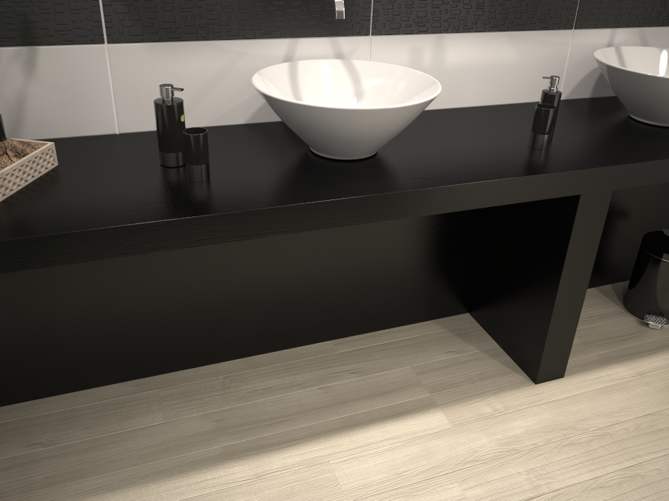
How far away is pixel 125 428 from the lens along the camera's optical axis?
203 cm

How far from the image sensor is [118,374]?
2.19 m

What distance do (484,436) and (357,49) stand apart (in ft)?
4.48

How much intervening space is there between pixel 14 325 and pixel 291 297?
2.97 feet

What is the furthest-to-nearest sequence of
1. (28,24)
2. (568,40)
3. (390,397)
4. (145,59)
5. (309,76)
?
1. (568,40)
2. (390,397)
3. (309,76)
4. (145,59)
5. (28,24)

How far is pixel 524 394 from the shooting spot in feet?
7.30

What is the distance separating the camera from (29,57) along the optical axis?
1785 mm

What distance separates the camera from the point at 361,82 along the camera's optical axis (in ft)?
6.68

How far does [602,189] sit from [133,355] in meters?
1.65

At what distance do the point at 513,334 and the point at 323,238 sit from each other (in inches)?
32.1

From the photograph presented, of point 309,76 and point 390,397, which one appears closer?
point 309,76

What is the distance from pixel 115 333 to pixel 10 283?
0.37 metres

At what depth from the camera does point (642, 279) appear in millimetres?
2579

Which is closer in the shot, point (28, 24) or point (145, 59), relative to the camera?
point (28, 24)

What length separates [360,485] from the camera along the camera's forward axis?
1.86 metres

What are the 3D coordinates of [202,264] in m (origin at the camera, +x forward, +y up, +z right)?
(2.10, -0.05, -0.44)

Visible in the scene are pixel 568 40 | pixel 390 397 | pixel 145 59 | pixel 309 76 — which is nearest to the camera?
pixel 145 59

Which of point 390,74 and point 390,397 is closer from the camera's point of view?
point 390,74

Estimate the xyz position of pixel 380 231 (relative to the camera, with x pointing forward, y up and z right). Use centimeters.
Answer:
(229, 7, 17)

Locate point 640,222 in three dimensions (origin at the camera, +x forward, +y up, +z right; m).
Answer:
(2.76, 0.12, 1.37)

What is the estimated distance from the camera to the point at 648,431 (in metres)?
2.09

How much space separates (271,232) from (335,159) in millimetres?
388

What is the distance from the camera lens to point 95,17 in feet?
5.88
